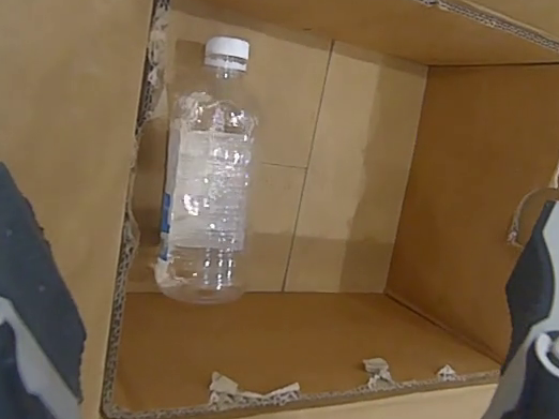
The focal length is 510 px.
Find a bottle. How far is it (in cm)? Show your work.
Position in the image: (211, 119)
Opposite edges: (167, 166), (248, 172)
Apparent size = sqrt((248 - 167)**2 + (172 - 166)**2) = 81 px
Physical size ~ 6.0 cm
Distance = focal length * physical size / apparent size = 510 * 6.0 / 81 = 37.8 cm
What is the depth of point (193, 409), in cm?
25.8
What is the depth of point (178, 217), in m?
0.364
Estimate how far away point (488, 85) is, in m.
0.422
